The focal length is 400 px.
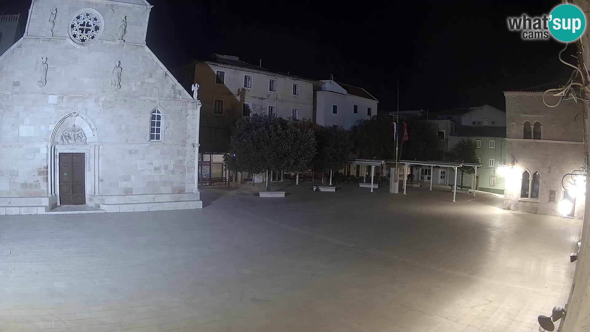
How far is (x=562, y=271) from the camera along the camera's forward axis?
12.5 m

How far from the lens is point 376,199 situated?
94.4 feet

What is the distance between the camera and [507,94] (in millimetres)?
25688

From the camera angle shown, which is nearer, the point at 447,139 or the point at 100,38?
the point at 100,38

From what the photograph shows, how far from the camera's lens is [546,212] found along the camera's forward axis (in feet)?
80.1

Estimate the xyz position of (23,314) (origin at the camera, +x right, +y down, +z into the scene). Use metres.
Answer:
(-5.48, 3.00, 8.09)

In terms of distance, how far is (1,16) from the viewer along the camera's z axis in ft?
98.2

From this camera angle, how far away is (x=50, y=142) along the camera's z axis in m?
19.5

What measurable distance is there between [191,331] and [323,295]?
340 cm

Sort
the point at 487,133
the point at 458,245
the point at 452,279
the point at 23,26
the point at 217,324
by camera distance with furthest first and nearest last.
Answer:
the point at 487,133, the point at 23,26, the point at 458,245, the point at 452,279, the point at 217,324

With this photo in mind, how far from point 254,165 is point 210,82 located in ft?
41.6

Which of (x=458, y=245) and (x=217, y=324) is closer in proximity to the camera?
(x=217, y=324)

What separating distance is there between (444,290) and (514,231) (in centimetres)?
1064

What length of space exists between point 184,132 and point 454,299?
55.8 feet

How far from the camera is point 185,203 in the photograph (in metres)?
22.1

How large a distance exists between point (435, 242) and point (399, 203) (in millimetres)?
11657

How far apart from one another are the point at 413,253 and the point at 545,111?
16495 millimetres

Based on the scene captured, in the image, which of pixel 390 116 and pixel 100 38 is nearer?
pixel 100 38

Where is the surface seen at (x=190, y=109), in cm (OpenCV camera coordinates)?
(-586, -318, 2252)

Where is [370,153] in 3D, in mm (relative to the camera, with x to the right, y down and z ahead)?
(8335, -1403, 44125)

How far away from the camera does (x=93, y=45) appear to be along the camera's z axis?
66.7 ft

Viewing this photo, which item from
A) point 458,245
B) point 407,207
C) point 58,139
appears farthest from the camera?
point 407,207

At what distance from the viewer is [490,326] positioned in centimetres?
827
